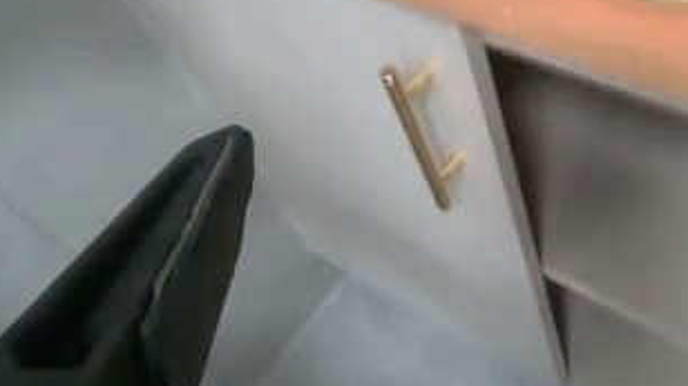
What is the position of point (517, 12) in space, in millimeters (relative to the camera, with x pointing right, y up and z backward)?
(81, 84, -330)

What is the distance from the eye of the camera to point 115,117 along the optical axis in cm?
78.7

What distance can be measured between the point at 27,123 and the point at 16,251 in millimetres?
137

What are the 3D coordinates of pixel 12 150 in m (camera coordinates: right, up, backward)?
(-0.294, 0.040, -0.733)

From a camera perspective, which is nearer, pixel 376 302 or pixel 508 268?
pixel 508 268

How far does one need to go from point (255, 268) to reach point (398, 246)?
317mm

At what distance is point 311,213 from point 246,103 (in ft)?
0.76

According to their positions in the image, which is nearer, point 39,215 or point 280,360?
point 39,215

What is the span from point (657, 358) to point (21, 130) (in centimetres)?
72.3

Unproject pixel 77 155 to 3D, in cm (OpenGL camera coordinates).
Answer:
(-25.4, 3.8, -77.9)

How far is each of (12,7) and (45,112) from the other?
0.10m

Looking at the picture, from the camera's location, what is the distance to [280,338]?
1165mm

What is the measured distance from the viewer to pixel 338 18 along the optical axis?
45.7cm

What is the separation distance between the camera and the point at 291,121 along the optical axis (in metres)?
0.68

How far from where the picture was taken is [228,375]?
1.11 m

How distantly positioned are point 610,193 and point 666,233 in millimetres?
69

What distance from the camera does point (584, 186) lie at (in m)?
0.70

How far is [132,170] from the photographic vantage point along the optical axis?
2.730ft

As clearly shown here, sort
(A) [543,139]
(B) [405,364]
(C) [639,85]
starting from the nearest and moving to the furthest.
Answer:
(C) [639,85], (A) [543,139], (B) [405,364]

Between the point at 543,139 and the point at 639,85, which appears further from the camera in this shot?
the point at 543,139

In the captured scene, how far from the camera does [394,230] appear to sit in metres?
0.76

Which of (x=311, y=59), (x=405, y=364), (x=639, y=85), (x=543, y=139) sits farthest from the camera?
(x=405, y=364)

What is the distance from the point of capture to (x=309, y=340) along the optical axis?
1.18 metres
